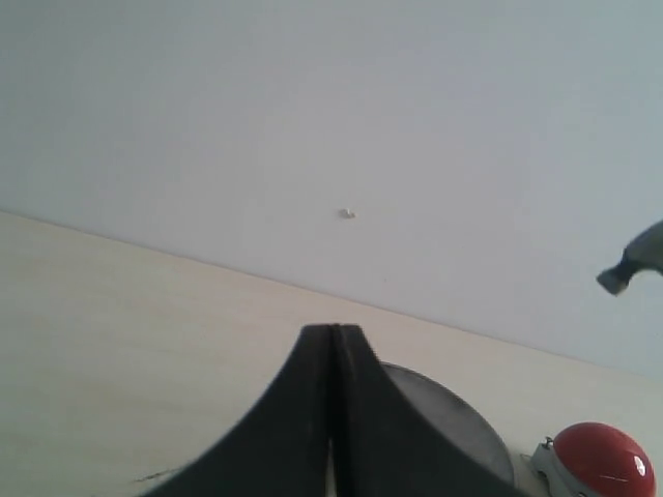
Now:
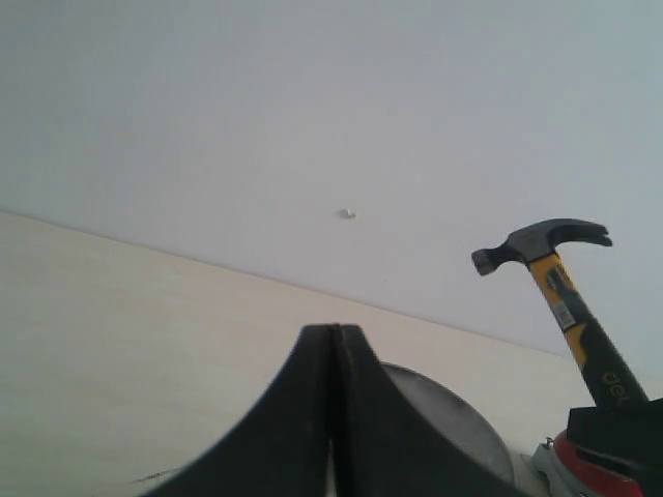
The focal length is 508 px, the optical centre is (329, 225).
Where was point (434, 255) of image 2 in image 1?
[434, 255]
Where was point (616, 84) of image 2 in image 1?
[616, 83]
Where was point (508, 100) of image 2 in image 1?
[507, 100]
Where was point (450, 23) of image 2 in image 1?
[448, 23]
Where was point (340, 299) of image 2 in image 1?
[340, 300]
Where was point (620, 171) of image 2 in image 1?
[619, 170]
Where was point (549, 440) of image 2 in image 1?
[549, 440]
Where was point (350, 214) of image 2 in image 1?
[350, 214]
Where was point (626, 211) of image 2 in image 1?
[626, 211]
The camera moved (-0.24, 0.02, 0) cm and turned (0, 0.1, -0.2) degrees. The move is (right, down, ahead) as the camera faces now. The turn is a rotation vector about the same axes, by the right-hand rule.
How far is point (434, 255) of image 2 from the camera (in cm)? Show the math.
Same point in image 1: (434, 255)
Lens distortion: small
Without the rotation = (434, 255) rotated by (0, -0.1, 0.2) degrees = (433, 255)
Disparity in x = 433 − 434 = -1 px, too small to triangulate
Depth ≈ 72.0 cm
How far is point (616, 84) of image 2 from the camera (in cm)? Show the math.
Same point in image 1: (616, 83)
Lens distortion: small
Without the rotation = (616, 83) rotated by (0, -0.1, 0.2) degrees = (615, 84)
Disparity in x = 615 − 616 = -1 px, too small to triangulate
Depth ≈ 64.0 cm
